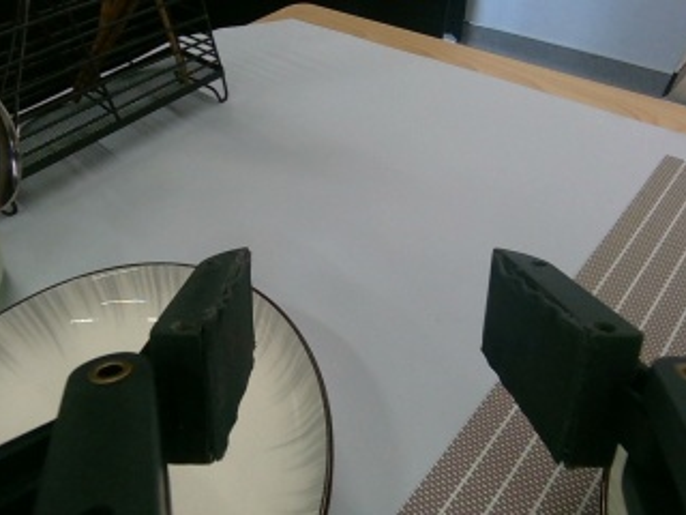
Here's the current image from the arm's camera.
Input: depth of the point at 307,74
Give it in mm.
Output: 433
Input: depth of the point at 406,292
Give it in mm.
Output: 254
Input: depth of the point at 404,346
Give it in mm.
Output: 231
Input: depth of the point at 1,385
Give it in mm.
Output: 206
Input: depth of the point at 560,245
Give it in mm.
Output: 271
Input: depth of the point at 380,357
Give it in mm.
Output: 228
